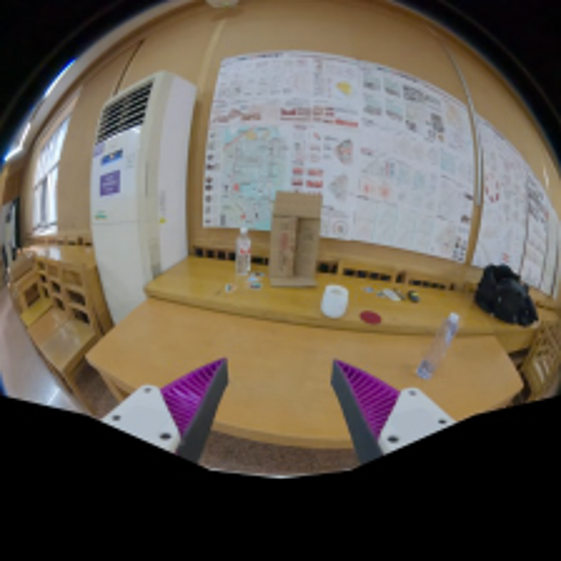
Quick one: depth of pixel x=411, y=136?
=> 83.5 cm.
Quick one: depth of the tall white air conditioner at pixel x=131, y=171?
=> 69.2 cm.
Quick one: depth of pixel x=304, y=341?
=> 70.9 cm.
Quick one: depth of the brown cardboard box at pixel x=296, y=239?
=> 101.4 cm.
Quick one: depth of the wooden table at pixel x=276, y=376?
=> 56.0 cm.
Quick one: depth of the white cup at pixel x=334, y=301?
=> 72.9 cm.
